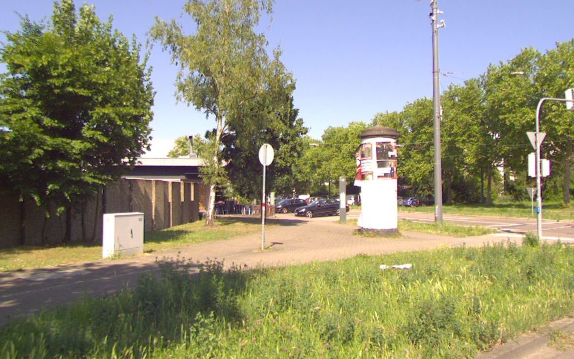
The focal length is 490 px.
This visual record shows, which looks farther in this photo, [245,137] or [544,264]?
[245,137]

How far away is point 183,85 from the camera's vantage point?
22496 millimetres

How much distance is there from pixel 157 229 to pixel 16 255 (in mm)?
10874

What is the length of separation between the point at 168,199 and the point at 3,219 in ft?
34.9

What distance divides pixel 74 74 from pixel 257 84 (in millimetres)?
9628

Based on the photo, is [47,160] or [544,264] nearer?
[544,264]

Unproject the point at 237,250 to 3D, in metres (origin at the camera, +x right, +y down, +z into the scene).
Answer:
(-1.35, 1.84, 12.97)

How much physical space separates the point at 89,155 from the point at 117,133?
2437 mm

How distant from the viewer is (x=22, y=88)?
13.3 m

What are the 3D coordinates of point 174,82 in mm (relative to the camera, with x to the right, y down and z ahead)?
(-5293, -4382, 22369)

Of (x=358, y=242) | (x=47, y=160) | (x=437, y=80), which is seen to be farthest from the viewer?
(x=437, y=80)

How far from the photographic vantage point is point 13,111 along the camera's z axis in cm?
1329

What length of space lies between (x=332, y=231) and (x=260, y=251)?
846cm

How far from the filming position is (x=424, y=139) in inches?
2854

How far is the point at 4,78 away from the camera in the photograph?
1285 centimetres

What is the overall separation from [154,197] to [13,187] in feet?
34.2

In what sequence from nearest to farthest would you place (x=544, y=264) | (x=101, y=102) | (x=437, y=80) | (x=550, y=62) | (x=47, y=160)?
(x=544, y=264), (x=47, y=160), (x=101, y=102), (x=437, y=80), (x=550, y=62)

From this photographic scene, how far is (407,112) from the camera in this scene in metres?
81.2

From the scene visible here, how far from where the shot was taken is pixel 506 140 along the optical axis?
170 ft

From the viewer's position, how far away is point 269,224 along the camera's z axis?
26086mm

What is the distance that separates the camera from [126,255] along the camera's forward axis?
11.3 meters

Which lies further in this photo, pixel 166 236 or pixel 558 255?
pixel 166 236

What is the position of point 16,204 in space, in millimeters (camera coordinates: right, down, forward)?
(-8529, 756, 14677)
